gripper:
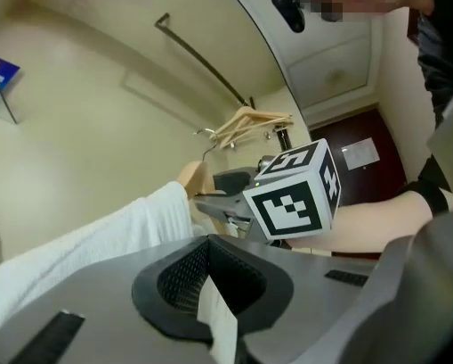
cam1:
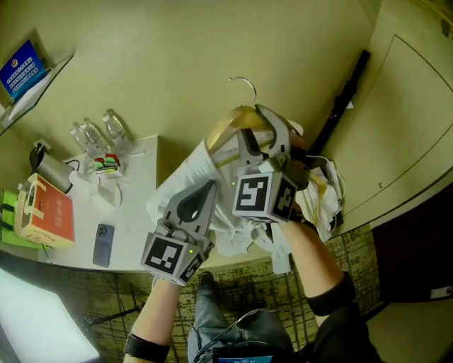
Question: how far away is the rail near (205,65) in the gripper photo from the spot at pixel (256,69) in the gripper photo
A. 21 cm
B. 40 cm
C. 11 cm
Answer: B. 40 cm

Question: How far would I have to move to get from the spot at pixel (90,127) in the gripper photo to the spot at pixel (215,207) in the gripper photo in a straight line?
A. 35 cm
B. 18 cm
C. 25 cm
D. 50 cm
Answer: D. 50 cm

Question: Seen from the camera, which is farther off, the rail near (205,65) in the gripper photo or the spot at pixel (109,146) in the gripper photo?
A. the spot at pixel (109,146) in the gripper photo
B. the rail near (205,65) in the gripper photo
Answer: B. the rail near (205,65) in the gripper photo

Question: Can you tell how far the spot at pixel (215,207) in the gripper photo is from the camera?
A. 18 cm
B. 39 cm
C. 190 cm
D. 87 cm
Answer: A. 18 cm

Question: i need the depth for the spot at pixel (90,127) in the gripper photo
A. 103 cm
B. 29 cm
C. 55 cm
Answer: B. 29 cm

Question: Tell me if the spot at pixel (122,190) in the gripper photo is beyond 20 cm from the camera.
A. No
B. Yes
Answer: B. Yes

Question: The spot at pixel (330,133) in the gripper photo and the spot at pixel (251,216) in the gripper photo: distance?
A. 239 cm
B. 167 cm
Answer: B. 167 cm

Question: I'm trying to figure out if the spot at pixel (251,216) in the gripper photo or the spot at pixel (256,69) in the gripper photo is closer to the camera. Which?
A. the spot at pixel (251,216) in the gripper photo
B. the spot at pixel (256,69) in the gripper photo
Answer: A. the spot at pixel (251,216) in the gripper photo

